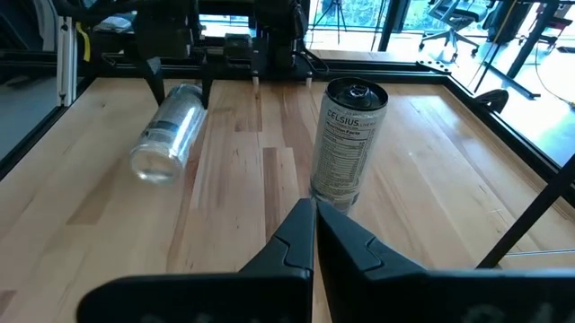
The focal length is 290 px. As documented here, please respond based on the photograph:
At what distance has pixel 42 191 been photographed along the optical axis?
34.0cm

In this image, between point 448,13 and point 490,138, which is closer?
point 490,138

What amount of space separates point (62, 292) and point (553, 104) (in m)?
3.528

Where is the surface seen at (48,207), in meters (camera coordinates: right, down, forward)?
(-0.274, 0.051, 0.324)

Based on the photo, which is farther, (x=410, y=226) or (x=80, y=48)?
(x=80, y=48)

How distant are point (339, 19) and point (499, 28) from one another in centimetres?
177.4

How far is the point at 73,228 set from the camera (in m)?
0.307

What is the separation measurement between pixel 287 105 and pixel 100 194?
0.324 metres

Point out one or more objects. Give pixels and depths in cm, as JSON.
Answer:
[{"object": "standing can", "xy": [349, 143], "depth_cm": 26.0}]

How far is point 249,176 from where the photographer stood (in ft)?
1.273

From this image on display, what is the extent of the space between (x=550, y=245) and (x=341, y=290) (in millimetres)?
397

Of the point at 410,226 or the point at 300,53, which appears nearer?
the point at 410,226

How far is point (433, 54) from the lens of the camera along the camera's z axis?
333.9 cm

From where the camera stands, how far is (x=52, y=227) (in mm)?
306

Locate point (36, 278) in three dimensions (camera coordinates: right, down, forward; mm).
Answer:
(-235, 107, 264)

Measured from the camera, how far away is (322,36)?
11.326 ft

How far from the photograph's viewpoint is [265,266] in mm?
60

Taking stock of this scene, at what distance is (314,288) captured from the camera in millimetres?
279
